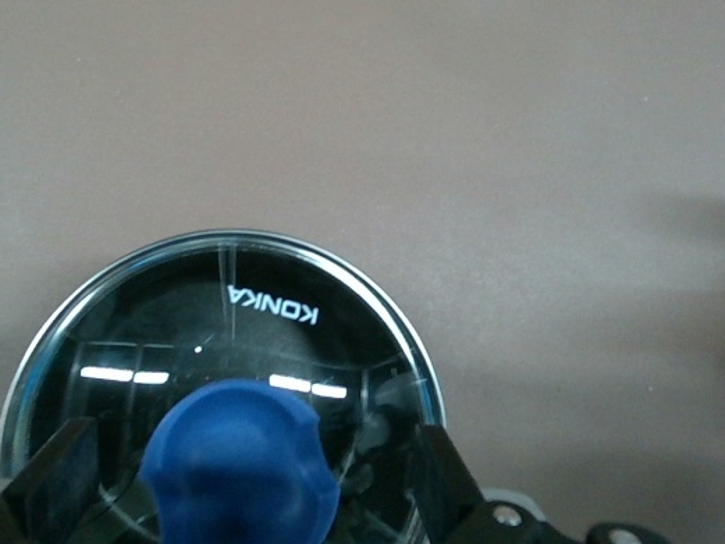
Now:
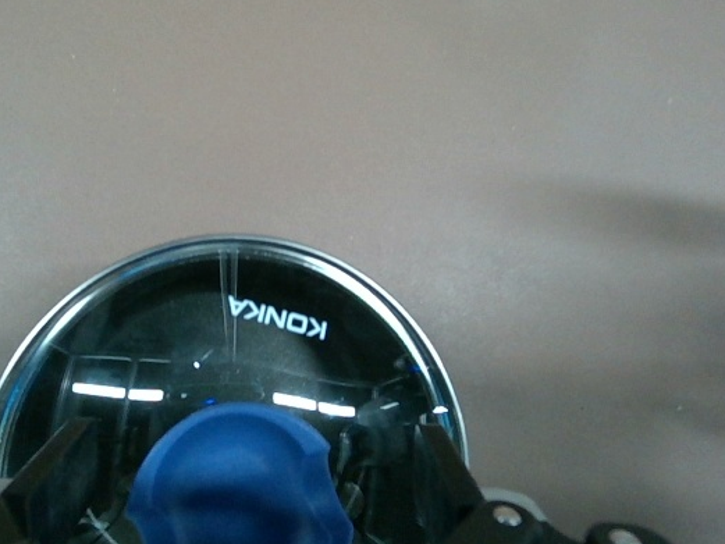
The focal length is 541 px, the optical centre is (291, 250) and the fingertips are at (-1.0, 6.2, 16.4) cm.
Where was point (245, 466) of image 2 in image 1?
[244, 436]
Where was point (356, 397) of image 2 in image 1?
[347, 379]
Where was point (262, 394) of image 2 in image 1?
[259, 376]
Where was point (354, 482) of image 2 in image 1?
[343, 454]
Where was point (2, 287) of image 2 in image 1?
[14, 278]
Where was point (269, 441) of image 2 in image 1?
[265, 414]
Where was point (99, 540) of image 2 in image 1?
[108, 511]
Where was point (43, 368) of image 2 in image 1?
[59, 352]
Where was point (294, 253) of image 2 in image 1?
[288, 246]
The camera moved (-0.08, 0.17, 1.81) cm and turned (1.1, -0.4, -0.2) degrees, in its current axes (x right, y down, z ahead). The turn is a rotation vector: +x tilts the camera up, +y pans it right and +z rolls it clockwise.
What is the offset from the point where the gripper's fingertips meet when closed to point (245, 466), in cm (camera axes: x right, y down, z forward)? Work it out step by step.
In image 1: (244, 436)
Lens distortion: small
With the camera's turn undone = (244, 436) rotated by (-1.1, 0.4, 0.2) degrees = (247, 447)
Parallax in y = 447 - 466 = -19 px
Pixels from centre = 447 - 250 = 197 px
Depth = (focal length · move down - pixels from centre · move ahead) / parallax = (541 · 0.17 - 197 · 1.81) / (-19) = (91.97 - 356.57) / (-19) = -264.6 / (-19) = 13.9 cm
Right of the camera = (x - centre x) · depth / focal length = (245 - 291) · 13.9 / 541 = -1.2 cm
Down from the camera = (y - centre y) · depth / focal length = (466 - 250) · 13.9 / 541 = 5.5 cm
From the fingertips = (right, down, depth) - fingertips = (-1.2, 5.5, 13.9) - (-1.0, 6.2, 16.4) = (-0.2, -0.7, -2.5) cm
Would the fingertips close on that exact spot? yes
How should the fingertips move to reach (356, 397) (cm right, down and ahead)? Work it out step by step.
In image 1: (347, 379)
Lens distortion: small
With the camera's turn undone = (347, 379) rotated by (-1.1, 0.4, 0.2) degrees = (351, 390)
Parallax in y = 390 - 397 = -7 px, too small to triangulate
Depth ≈ 21.1 cm
Right of the camera = (x - centre x) · depth / focal length = (356 - 291) · 21.1 / 541 = 2.5 cm
Down from the camera = (y - centre y) · depth / focal length = (397 - 250) · 21.1 / 541 = 5.7 cm
From the fingertips = (right, down, depth) - fingertips = (2.5, 5.7, 21.1) - (-1.0, 6.2, 16.4) = (3.5, -0.5, 4.7) cm
Would the fingertips close on that exact spot? no
